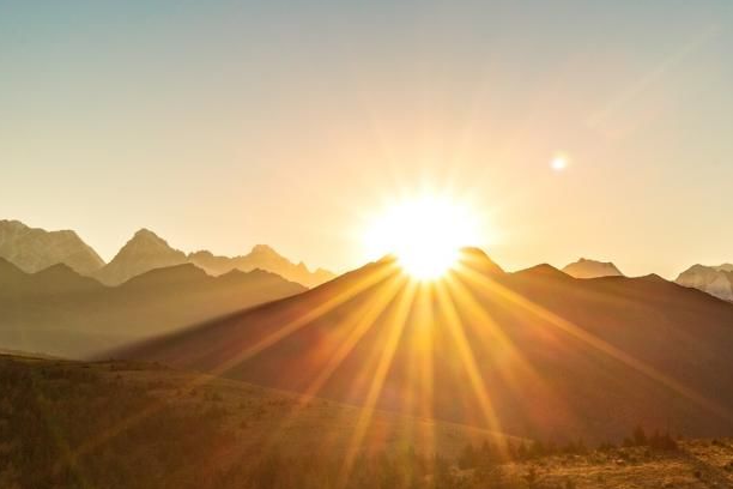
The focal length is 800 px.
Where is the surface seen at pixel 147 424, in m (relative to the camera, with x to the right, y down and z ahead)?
(-11.84, 10.07, 47.39)

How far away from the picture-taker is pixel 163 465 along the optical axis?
137ft

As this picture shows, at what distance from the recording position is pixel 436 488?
109 ft

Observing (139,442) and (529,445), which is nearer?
(139,442)

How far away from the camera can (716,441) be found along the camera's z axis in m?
54.2

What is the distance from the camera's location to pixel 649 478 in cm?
4090

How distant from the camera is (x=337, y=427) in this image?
162 ft

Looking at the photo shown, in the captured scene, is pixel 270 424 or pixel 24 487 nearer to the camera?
pixel 24 487

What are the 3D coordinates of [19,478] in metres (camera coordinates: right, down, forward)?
(-15.22, 10.51, 39.10)

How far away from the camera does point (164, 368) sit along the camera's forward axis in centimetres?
6488

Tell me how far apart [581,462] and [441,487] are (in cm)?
1761

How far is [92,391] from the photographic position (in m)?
52.1

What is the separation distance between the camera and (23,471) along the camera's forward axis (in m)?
39.7

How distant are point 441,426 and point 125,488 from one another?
26.7 meters

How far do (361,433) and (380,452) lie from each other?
480 centimetres

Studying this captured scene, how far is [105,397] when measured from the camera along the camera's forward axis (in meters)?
51.3

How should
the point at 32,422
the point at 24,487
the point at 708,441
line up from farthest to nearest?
the point at 708,441 → the point at 32,422 → the point at 24,487

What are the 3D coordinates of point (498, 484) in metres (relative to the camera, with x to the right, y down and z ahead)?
(5.67, 10.07, 33.27)

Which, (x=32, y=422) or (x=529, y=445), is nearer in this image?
(x=32, y=422)

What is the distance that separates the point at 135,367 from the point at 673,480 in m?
40.7

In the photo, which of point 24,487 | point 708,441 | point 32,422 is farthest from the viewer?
point 708,441

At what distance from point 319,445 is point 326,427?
444cm

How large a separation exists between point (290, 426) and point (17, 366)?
63.2 ft
